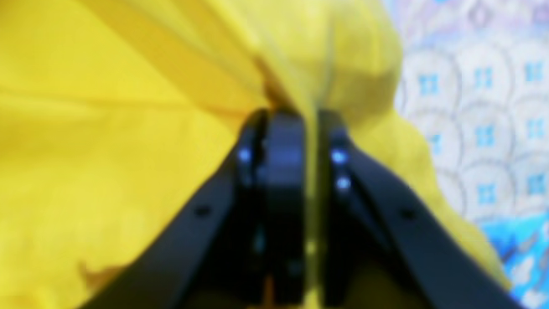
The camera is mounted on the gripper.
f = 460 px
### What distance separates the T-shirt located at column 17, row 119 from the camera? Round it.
16 cm

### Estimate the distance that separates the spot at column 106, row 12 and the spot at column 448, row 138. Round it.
15 cm

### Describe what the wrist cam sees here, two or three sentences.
A close, blurry view of bright yellow fabric with folds fills most of the frame. A dark, black-looking shape sits at the bottom centre, with a strip of yellow running down in front of it. On the right there's a pale surface with a repeating pattern of rounded scales and small blue marks, turning brighter blue near the bottom corner.

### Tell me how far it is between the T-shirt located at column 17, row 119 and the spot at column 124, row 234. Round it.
5 cm

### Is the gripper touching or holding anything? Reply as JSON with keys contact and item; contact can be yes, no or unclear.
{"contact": "yes", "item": "yellow fabric"}

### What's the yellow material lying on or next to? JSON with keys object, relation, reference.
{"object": "yellow fabric", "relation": "next to", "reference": "pale surface with scale pattern and blue marks"}

